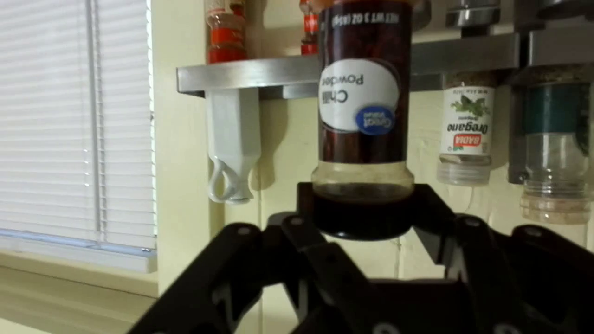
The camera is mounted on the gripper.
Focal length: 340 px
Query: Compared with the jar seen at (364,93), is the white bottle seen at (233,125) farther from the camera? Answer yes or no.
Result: Yes
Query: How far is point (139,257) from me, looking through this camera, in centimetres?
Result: 55.6 cm or so.
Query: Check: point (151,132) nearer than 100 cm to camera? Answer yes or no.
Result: Yes
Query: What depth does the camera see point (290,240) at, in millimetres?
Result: The depth is 113 mm.
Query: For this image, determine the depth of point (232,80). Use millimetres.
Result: Point (232,80) sits about 335 mm away.
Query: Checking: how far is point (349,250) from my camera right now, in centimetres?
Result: Maybe 39.2 cm.
